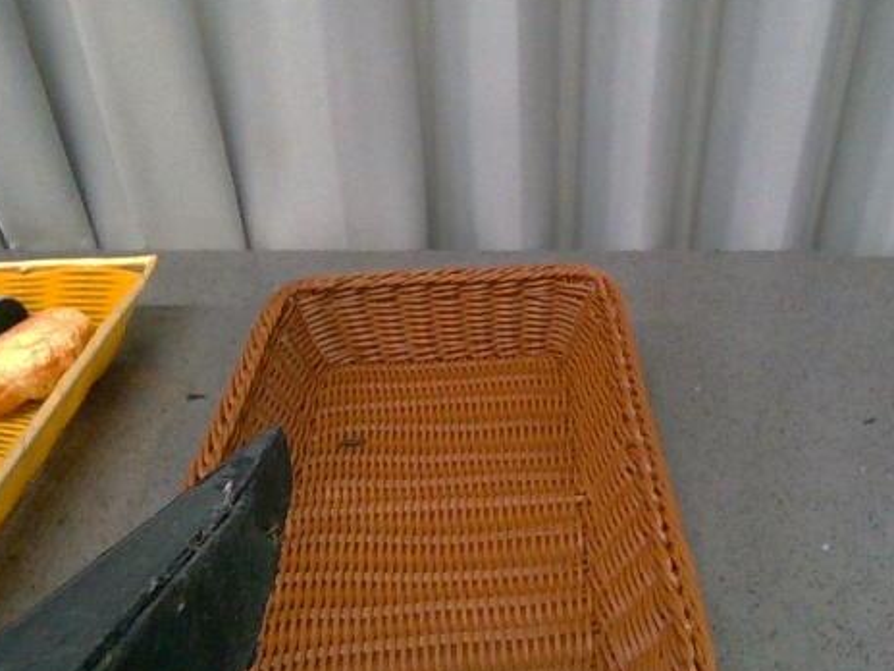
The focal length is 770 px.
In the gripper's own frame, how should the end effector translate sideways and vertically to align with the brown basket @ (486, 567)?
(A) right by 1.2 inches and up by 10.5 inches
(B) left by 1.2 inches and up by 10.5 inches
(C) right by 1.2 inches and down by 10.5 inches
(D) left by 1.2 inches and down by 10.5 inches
(D)
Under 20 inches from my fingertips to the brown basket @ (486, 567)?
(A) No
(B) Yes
(B)
